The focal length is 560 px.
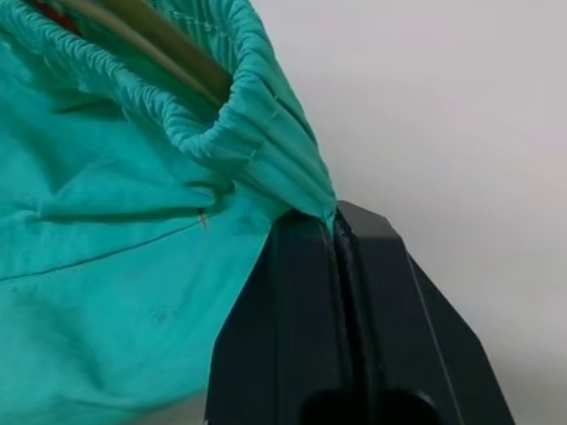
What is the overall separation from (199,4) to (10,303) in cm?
9.9

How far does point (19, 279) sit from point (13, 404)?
0.031m

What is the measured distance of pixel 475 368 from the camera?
6.4 centimetres

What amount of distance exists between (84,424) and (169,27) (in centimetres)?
9.4

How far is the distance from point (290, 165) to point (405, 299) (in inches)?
0.96

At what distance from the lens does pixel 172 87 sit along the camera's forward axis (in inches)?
3.49

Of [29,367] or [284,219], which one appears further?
[29,367]

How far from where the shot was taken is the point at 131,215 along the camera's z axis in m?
0.136

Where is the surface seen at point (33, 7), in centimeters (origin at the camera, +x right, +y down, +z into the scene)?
(-4.9, -4.0, 10.4)

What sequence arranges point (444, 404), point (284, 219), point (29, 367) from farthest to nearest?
point (29, 367) → point (284, 219) → point (444, 404)

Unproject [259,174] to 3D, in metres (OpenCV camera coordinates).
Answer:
(-0.003, -0.006, 0.079)

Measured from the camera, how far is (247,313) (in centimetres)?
6.8

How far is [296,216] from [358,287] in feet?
0.055

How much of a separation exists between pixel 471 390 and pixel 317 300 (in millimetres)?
19

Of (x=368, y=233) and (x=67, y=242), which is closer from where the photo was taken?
(x=368, y=233)

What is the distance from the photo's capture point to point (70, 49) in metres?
0.102

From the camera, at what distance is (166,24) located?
8.4 cm

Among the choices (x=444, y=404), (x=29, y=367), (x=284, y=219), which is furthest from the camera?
(x=29, y=367)

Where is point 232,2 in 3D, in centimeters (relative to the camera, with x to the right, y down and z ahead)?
(-0.7, -3.1, 7.9)

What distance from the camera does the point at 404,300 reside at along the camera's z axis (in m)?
0.068

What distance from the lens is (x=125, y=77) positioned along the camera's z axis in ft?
0.306

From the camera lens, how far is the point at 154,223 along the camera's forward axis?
135 mm
